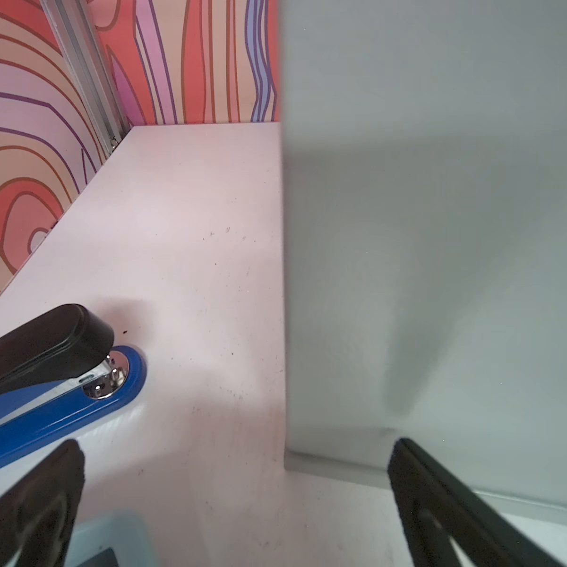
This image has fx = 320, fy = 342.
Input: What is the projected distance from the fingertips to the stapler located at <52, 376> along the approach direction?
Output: 5.6 centimeters.
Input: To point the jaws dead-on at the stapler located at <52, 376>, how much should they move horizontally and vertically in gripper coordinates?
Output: 8.7 centimeters left, then 2.0 centimeters down.
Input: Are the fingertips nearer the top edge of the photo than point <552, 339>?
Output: No.
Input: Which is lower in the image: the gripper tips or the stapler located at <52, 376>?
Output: The gripper tips.
